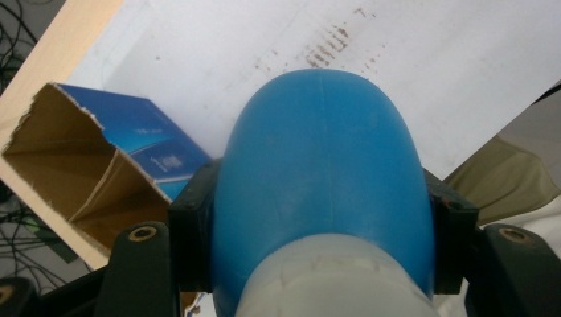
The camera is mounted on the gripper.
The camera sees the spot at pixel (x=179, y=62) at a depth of 16.5 inches.
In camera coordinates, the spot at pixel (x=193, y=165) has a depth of 14.4 inches.
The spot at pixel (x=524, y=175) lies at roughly 17.7 inches from the camera.
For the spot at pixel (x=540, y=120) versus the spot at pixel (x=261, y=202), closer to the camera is the spot at pixel (x=261, y=202).
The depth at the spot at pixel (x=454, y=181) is 19.2 inches.
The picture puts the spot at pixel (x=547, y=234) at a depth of 15.6 inches.
